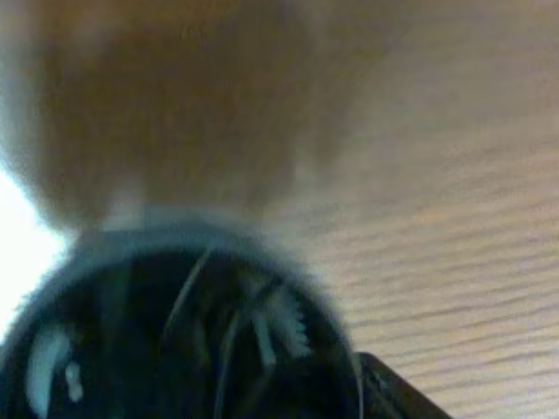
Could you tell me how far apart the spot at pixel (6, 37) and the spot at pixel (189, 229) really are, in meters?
0.050
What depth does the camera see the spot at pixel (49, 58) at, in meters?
0.094
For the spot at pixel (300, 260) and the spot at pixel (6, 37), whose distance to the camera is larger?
spot at pixel (300, 260)
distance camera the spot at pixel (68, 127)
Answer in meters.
0.100
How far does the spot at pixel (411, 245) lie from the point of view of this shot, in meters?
0.132
